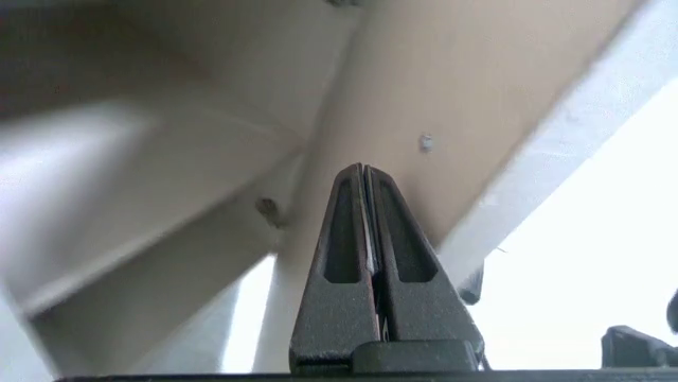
**Question:** distance from camera to point (220, 24), in cm?
**Answer:** 48.4 centimeters

**Question:** Calculate the distance from point (244, 32) to point (297, 109). Use cm.
**Answer:** 12.6 centimeters

**Question:** Compute the depth of point (180, 19) in camera coordinates. Use cm.
**Answer:** 50.8 centimeters

**Question:** How far is point (248, 48) from point (220, 24), in cm?
**Answer:** 5.5 centimeters

**Question:** Please report the distance between the lens and point (248, 48). Use cm.
**Answer:** 47.9 centimeters

**Question:** What's the depth of point (257, 111) in this frame, in cm?
**Answer:** 51.9 centimeters

**Question:** Estimate the camera's range to point (244, 32). Use cm.
**Answer:** 47.0 centimeters

**Question:** Checking: how far is point (297, 109) from my camera right now, in cm?
**Answer:** 49.2 centimeters

